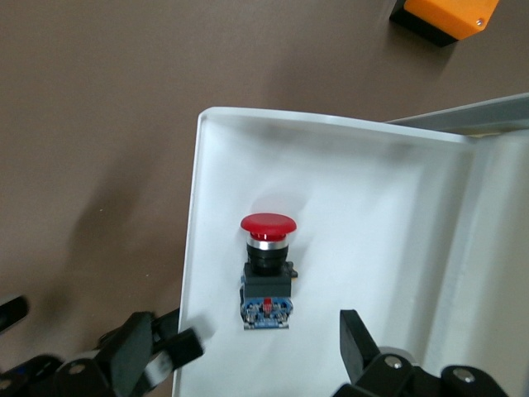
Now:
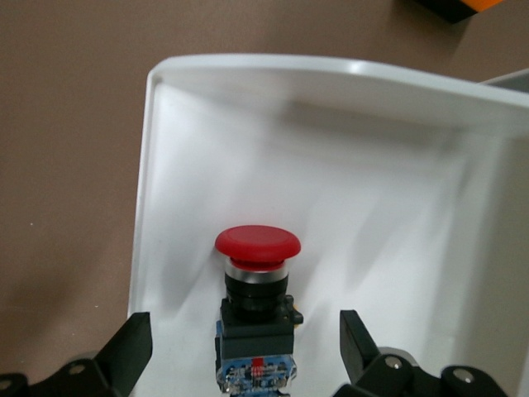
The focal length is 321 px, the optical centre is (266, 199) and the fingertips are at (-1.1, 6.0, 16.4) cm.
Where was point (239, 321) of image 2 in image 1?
[255, 274]
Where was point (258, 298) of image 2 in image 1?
[267, 259]
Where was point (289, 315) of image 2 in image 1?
[289, 272]
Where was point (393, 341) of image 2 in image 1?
[366, 299]
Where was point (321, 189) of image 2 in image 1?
[316, 187]
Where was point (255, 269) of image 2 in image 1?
[266, 240]
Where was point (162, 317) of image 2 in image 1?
[205, 271]
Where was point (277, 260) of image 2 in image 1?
[280, 235]
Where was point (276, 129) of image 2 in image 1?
[283, 149]
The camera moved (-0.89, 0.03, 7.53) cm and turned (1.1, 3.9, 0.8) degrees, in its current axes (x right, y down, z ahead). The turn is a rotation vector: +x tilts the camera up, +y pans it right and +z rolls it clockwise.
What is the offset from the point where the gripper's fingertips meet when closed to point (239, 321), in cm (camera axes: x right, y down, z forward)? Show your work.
In image 1: (255, 274)
Lens distortion: small
Corrected for the turn = (255, 274) rotated by (-1.1, -3.9, -0.8) degrees = (234, 281)
Disparity in y = 281 - 321 = -40 px
Pixels from centre = 281 - 199 = 82 px
Depth = (focal length · move down - pixels from centre · move ahead) / disparity = (321 · 0.03 - 82 · 7.53) / (-40) = (9.63 - 617.46) / (-40) = -607.83 / (-40) = 15.2 cm
Right of the camera = (x - centre x) · depth / focal length = (239 - 266) · 15.2 / 321 = -1.3 cm
Down from the camera = (y - centre y) · depth / focal length = (321 - 199) · 15.2 / 321 = 5.8 cm
From the fingertips = (right, down, depth) - fingertips = (-1.3, 5.8, 15.2) - (-1.1, 6.0, 16.4) = (-0.2, -0.2, -1.2) cm
Between the fingers? yes
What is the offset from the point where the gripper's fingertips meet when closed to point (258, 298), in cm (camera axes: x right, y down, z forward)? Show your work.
In image 1: (267, 259)
Lens distortion: small
Corrected for the turn = (267, 259) rotated by (-1.1, -3.9, -0.8) degrees = (246, 266)
Disparity in y = 266 - 298 = -32 px
Pixels from centre = 266 - 199 = 67 px
Depth = (focal length · move down - pixels from centre · move ahead) / disparity = (321 · 0.03 - 67 · 7.53) / (-32) = (9.63 - 504.51) / (-32) = -494.88 / (-32) = 15.5 cm
Right of the camera = (x - centre x) · depth / focal length = (258 - 266) · 15.5 / 321 = -0.4 cm
Down from the camera = (y - centre y) · depth / focal length = (298 - 199) · 15.5 / 321 = 4.8 cm
From the fingertips = (right, down, depth) - fingertips = (-0.4, 4.8, 15.5) - (-1.1, 6.0, 16.4) = (0.7, -1.2, -0.9) cm
Between the fingers? maybe
